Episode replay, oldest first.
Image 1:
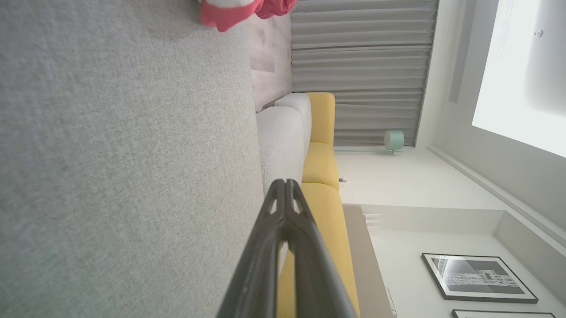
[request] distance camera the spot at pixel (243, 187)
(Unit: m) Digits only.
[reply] 0.31
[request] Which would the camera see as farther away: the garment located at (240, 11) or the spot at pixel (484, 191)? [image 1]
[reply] spot at pixel (484, 191)
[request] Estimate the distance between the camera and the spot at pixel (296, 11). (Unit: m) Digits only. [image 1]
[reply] 3.08
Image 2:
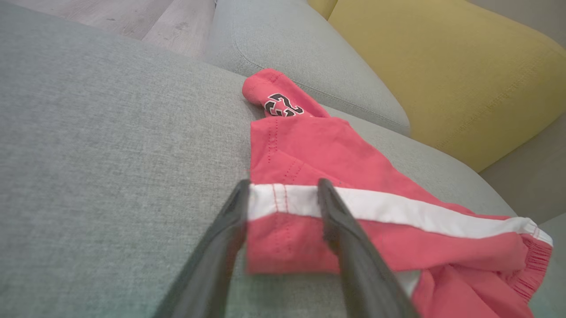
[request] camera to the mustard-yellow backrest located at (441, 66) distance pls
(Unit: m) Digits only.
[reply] 0.62
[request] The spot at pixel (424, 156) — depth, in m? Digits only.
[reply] 0.35
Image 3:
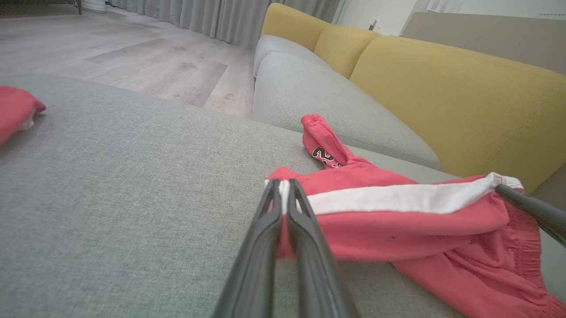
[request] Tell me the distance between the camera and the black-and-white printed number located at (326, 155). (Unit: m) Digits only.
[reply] 0.27
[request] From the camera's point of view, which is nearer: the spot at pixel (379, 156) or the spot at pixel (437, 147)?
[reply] spot at pixel (379, 156)
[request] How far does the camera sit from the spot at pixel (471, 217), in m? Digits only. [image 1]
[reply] 1.94
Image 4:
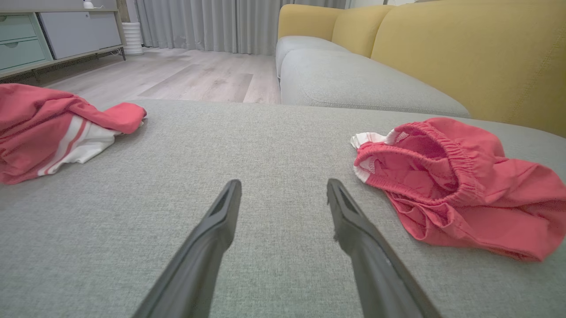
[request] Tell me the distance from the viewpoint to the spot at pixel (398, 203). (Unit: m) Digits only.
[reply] 0.20
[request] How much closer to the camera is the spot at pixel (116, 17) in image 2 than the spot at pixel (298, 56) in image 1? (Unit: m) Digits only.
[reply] 2.49
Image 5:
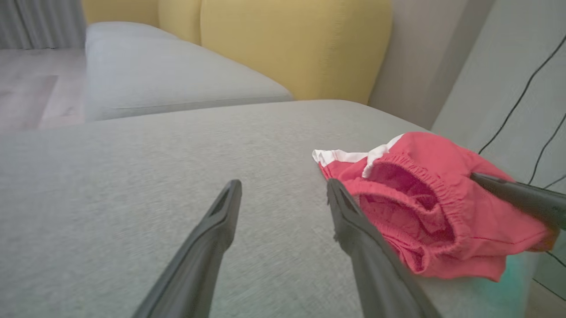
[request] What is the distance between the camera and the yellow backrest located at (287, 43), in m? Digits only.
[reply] 0.75
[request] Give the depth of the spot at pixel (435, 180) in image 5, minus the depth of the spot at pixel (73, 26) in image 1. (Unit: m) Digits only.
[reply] 0.08
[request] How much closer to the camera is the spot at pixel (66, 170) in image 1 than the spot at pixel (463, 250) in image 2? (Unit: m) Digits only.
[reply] 0.03
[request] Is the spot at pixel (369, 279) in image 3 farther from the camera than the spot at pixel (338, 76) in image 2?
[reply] No
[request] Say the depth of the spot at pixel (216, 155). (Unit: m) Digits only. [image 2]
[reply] 0.14
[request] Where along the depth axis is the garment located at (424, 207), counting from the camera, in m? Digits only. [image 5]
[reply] 0.18
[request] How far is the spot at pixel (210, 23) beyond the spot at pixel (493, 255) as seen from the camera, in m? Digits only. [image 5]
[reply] 1.05
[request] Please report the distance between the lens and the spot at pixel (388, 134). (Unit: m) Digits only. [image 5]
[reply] 0.39
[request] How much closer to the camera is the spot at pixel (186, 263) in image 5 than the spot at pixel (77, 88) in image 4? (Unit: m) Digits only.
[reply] 1.43
